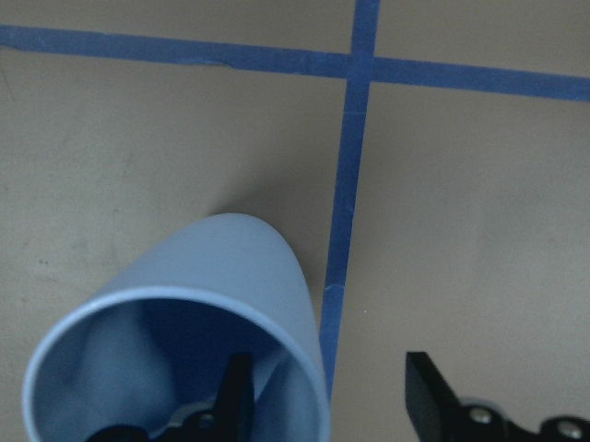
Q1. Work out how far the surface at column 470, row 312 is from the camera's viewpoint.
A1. 21.2 centimeters.

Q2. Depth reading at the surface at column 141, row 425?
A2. 14.3 centimeters.

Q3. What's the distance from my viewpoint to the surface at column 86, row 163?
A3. 19.5 centimeters.

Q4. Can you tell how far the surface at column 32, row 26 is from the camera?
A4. 17.8 centimeters.

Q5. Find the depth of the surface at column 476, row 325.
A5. 21.4 centimeters.

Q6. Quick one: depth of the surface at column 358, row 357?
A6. 22.2 centimeters.

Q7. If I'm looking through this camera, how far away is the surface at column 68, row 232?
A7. 20.5 centimeters.

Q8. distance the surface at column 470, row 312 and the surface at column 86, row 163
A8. 19.6 centimeters.

